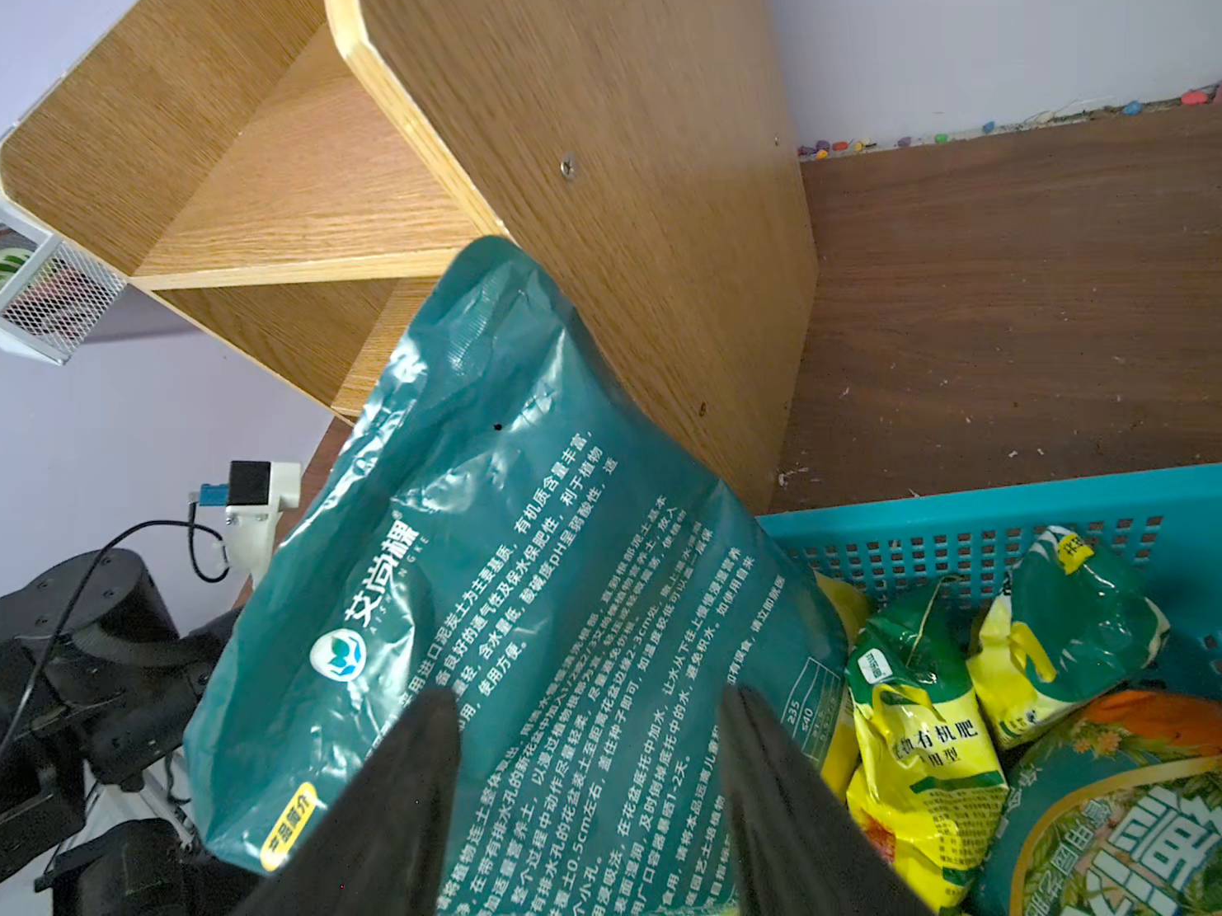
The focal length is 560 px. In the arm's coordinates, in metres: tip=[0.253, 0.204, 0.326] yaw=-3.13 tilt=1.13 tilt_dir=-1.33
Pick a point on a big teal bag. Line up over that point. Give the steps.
Big teal bag: at (518, 556)
Going straight down, the gripper lands at: (817, 799)
Gap right in the image ≈ -0.050 m
Gap up in the image ≈ 0.057 m
Image right, in the arm's axes = (cos(yaw), sin(yaw)) = (cos(-3.13), sin(-3.13)) = (-1.000, -0.012)
Image up, in the arm's axes = (-sin(yaw), cos(yaw)) = (0.012, -1.000)
Move = gap right × image right + gap up × image up = -0.050 × (-1.000, -0.012) + 0.057 × (0.012, -1.000) = (0.051, -0.056) m
Target = tip + move = (0.253, 0.204) + (0.051, -0.056) = (0.304, 0.148) m
Length of the move = √(0.051² + (-0.056)²) = 0.076 m
Lined up before the move (within 0.02 m)? 0.076 ≥ 0.02, so no
